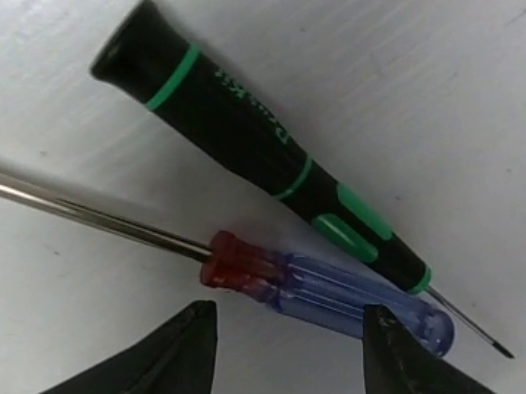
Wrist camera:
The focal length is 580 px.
the green-and-black screwdriver lateral offset from jaws: Left 1.0 in.
end effector advance needed to reach the green-and-black screwdriver: 0.7 in.
